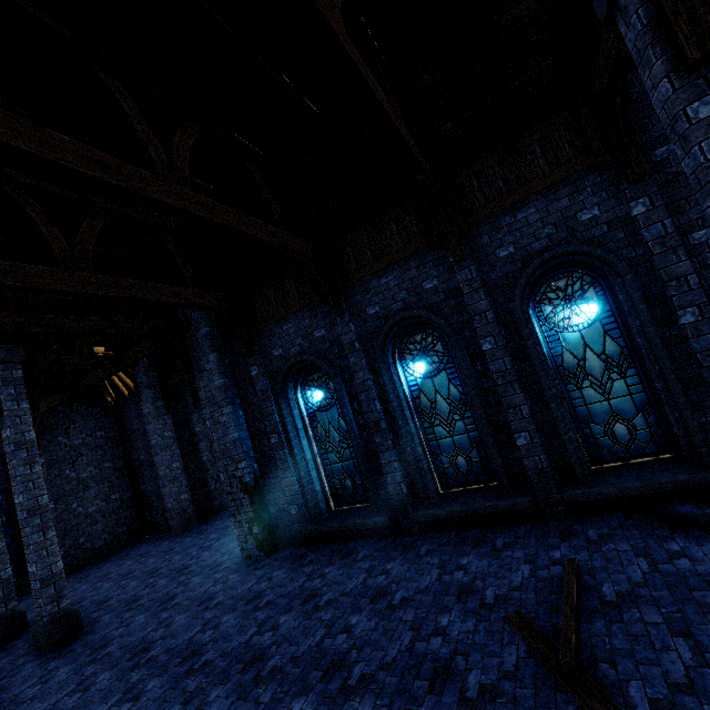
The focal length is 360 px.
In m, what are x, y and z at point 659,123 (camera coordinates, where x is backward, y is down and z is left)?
(-5.80, -3.78, -4.97)

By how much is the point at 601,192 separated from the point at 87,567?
21383 millimetres

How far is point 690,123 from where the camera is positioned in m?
3.56

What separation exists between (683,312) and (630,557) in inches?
152

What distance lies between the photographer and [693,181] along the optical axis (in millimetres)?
3793

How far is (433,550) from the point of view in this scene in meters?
6.98

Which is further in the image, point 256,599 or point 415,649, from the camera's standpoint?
point 256,599

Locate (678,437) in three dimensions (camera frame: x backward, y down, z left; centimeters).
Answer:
(-586, 136, -533)

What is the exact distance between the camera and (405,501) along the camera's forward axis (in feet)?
26.2

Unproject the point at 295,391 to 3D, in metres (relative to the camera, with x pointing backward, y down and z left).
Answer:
(-9.70, 0.98, 1.62)

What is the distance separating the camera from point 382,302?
8.13 meters

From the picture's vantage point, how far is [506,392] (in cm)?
694

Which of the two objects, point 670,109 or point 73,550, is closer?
point 670,109

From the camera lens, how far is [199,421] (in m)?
18.4

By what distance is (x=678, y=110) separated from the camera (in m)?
3.62

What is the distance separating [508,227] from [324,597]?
7.79 metres

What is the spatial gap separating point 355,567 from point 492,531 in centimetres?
285

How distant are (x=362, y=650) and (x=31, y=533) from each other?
334 inches

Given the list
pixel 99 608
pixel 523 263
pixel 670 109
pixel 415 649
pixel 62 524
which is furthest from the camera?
pixel 62 524

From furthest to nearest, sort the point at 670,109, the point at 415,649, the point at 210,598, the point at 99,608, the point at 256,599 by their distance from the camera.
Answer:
the point at 99,608 > the point at 210,598 > the point at 256,599 > the point at 415,649 > the point at 670,109

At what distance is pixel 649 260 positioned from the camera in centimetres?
592

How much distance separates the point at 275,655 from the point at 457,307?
6740 mm

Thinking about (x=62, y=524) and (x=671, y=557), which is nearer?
(x=671, y=557)
